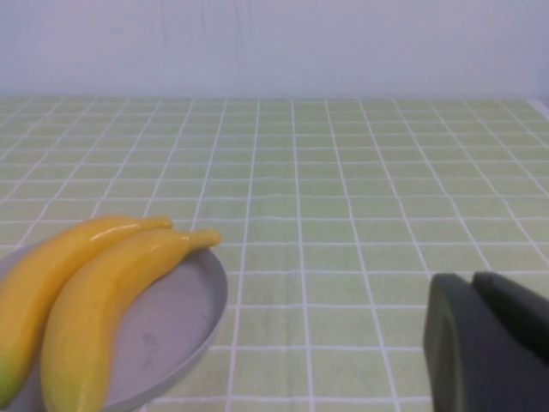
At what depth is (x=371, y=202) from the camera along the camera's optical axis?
0.52 m

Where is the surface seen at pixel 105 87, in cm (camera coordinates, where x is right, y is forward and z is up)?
(-24.7, 79.1, 19.0)

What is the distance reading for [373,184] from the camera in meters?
0.55

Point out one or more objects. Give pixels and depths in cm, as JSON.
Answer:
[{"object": "grey-blue plate", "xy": [181, 310], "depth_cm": 37.9}]

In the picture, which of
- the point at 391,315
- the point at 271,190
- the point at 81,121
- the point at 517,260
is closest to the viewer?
the point at 391,315

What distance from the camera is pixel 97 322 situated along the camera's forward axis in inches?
11.31

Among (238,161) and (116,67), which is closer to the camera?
(238,161)

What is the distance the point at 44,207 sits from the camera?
521 millimetres

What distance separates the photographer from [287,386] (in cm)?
32.1

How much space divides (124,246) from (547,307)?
1.020 feet

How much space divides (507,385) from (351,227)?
41.1 centimetres

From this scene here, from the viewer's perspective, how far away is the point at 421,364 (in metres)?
0.34

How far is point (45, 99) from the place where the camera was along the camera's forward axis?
78.3cm

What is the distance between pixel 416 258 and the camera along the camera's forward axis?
439 millimetres

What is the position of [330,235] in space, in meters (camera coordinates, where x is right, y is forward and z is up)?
(0.058, 0.467, -0.022)

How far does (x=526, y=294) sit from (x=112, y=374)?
28.3 centimetres

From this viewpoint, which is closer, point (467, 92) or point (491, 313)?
point (491, 313)

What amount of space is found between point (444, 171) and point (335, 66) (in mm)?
265
